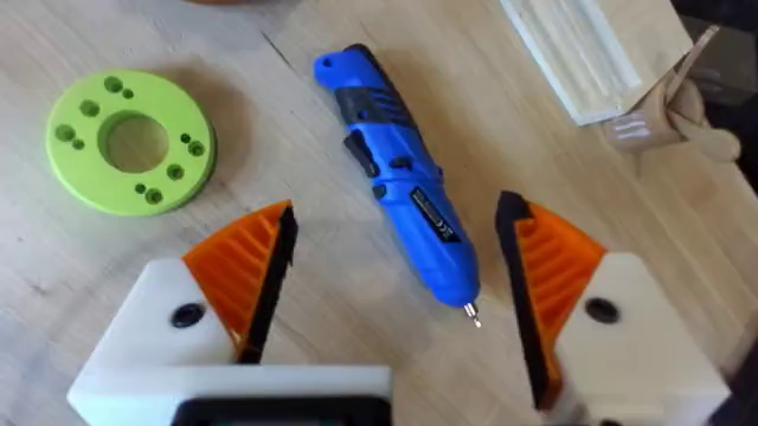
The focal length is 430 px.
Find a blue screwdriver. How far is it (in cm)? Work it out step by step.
Pixel: (398, 187)
Edge pixels: (335, 53), (473, 302)
Apparent size = sqrt((473 - 335)^2 + (302 - 53)^2) = 285 px
True size: about 20.3 cm
Distance = focal length * true size / apparent size = 430 * 20.3 / 285 = 30.6 cm
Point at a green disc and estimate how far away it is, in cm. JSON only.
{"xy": [132, 141], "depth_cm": 27.2}
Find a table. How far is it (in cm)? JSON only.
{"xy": [272, 107], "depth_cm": 30.9}
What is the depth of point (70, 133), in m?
0.254
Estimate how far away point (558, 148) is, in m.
0.401
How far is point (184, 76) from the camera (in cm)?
28.9
